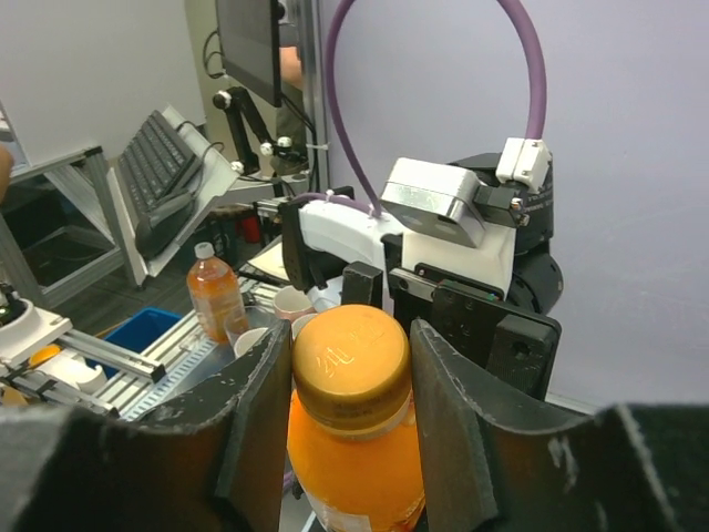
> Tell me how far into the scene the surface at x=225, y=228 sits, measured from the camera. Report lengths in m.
2.319m.
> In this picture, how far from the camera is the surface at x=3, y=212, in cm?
217.9cm.
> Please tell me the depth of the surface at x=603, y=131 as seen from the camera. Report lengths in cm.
56.2cm.
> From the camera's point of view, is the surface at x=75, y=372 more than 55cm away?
Yes.
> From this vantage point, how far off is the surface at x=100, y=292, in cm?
240.2cm.
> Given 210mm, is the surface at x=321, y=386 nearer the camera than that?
Yes.
